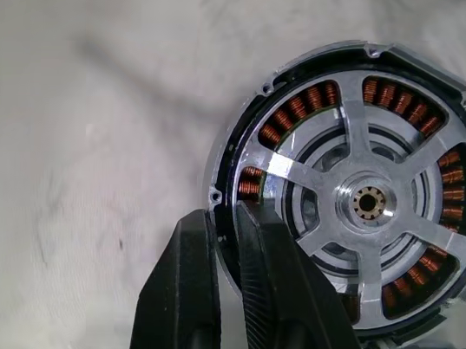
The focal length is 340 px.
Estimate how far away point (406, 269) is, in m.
0.107
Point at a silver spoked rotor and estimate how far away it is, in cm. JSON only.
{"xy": [370, 202], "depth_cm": 10.0}
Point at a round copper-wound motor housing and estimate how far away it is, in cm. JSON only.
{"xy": [336, 193], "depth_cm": 9.9}
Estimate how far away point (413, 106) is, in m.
0.106
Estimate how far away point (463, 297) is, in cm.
10.7
